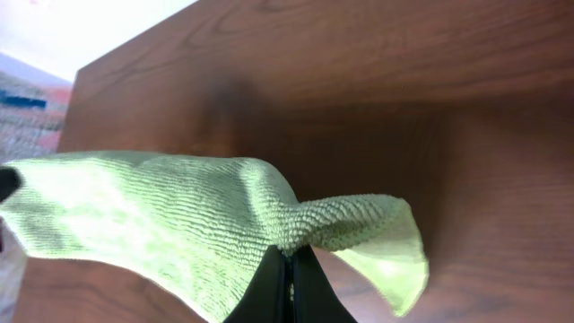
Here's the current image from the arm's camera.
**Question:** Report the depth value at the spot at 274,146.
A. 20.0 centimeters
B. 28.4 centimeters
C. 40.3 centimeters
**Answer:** C

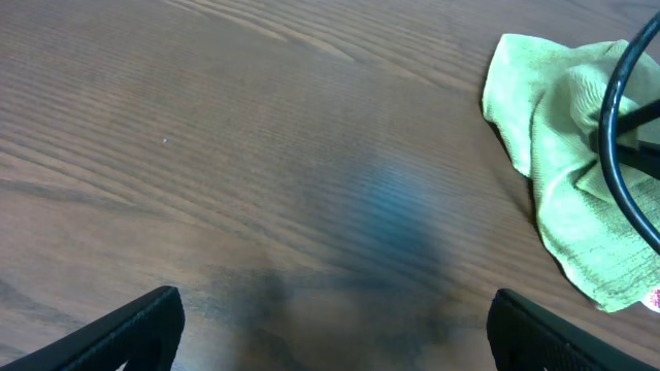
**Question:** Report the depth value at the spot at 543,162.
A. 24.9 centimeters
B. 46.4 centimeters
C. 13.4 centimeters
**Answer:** A

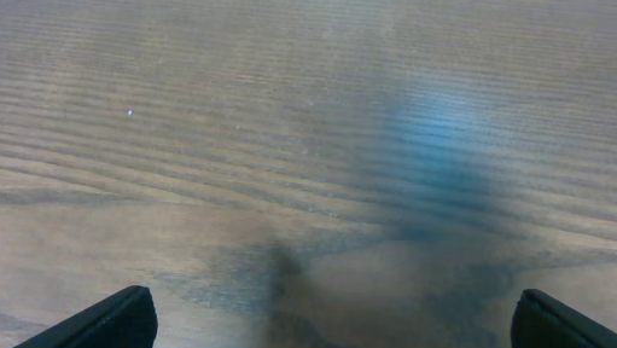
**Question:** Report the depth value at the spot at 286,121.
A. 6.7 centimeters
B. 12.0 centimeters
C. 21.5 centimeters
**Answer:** C

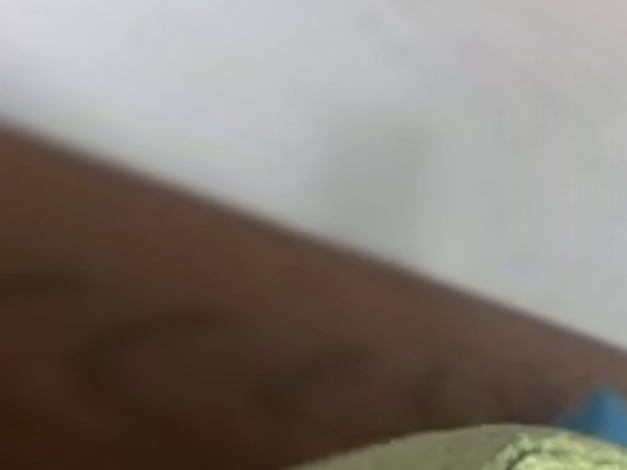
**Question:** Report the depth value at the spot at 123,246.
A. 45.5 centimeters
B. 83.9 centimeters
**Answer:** A

